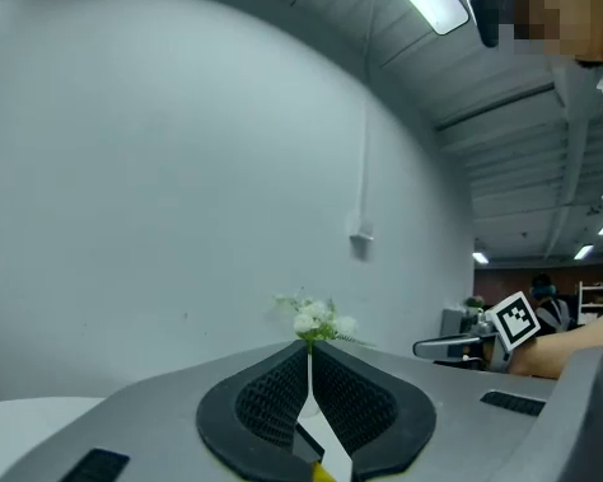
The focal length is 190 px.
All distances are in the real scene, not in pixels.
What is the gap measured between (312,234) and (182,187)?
39.8 cm

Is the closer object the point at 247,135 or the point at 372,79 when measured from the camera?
the point at 247,135

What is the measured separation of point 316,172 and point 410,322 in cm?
88.9

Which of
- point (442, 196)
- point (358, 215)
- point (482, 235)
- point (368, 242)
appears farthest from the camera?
point (482, 235)

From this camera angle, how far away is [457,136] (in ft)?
4.129

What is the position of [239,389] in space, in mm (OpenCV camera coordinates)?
(-23, 54, 57)

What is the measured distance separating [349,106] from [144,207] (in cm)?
90.7

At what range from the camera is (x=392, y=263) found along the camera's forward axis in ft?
2.733

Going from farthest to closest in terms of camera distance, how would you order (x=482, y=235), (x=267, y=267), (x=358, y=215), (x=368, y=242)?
(x=482, y=235), (x=368, y=242), (x=358, y=215), (x=267, y=267)

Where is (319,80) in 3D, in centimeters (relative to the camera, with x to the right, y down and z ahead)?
(7.8, -71.2, 71.3)

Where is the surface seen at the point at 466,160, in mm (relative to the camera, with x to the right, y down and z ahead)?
(1773, -887, 1617)

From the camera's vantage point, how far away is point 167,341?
37.6 cm

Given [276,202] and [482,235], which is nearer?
[276,202]

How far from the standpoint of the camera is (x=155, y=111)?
39.7 centimetres

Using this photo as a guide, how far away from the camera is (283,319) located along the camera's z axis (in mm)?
537

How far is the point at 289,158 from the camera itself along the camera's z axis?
0.600 metres

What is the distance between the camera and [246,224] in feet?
1.679

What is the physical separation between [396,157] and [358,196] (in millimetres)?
448

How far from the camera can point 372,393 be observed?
0.194 ft

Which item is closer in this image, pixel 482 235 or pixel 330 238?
pixel 330 238

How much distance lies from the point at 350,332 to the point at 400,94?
1.582 meters

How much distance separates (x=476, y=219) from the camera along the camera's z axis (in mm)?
2491

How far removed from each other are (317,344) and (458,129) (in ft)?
6.685
